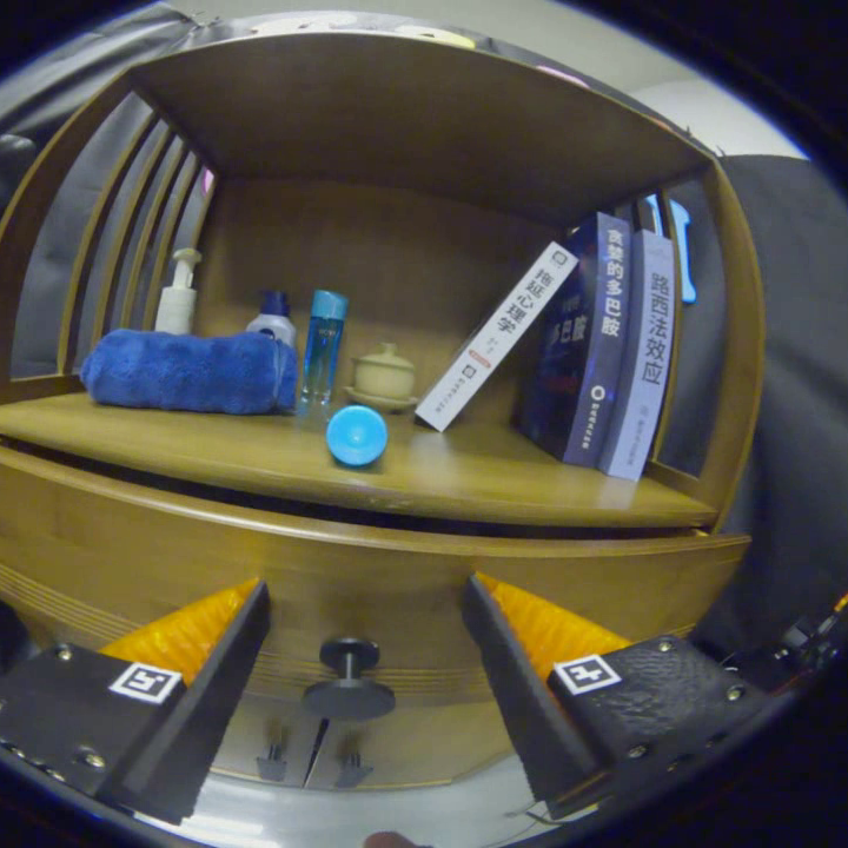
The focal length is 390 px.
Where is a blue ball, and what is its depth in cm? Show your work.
Pixel: (357, 435)
Edges: (325, 436), (388, 436)
Size in the image = 388 − 325 = 63 px
Real size ≈ 3.3 cm
Distance = focal length × real size ÷ size in the image = 390 × 3.3 ÷ 63 = 20.4 cm
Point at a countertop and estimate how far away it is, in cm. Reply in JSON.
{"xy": [263, 454], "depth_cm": 20.4}
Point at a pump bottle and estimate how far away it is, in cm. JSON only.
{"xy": [178, 295], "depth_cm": 37.3}
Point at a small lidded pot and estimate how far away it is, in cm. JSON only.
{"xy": [384, 375], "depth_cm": 39.2}
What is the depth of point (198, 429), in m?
0.230
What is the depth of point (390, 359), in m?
0.395
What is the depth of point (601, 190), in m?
0.301
